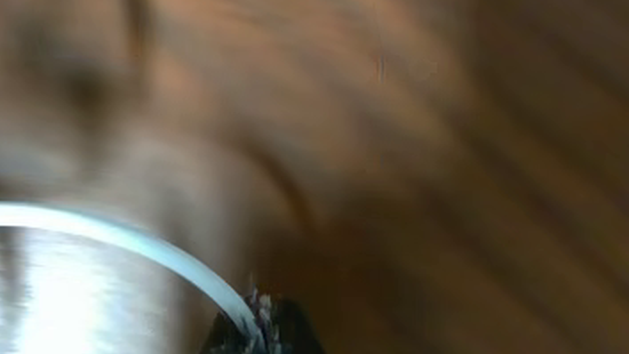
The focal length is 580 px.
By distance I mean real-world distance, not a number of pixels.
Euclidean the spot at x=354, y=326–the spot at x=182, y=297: 32 millimetres
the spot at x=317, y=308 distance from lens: 108 millimetres
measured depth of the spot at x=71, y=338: 103 millimetres
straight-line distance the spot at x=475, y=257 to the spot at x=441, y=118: 26 millimetres
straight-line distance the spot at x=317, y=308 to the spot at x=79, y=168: 51 millimetres
